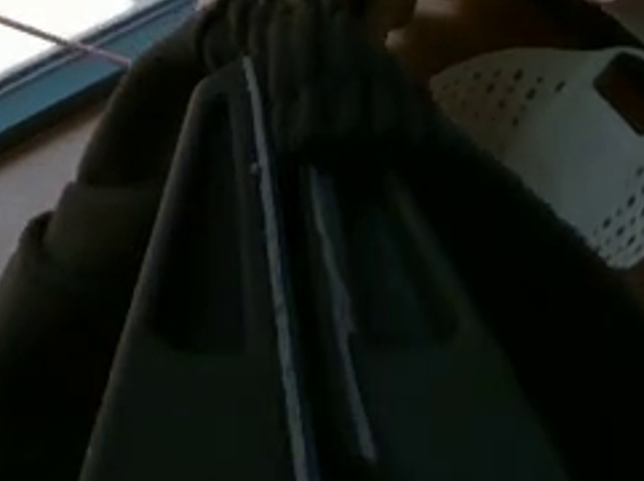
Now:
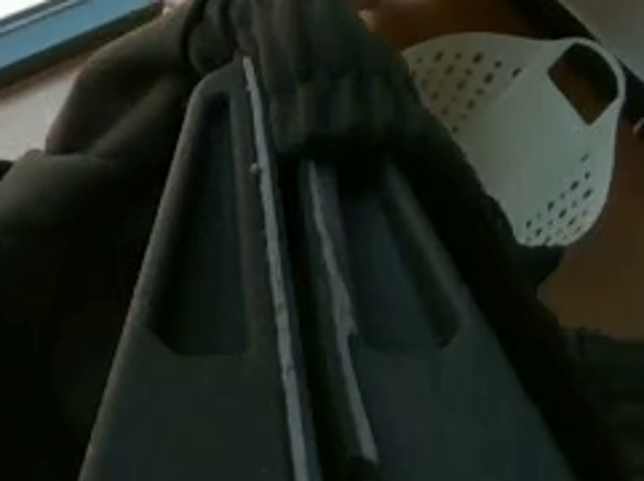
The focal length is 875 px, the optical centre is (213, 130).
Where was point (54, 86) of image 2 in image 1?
[87, 134]
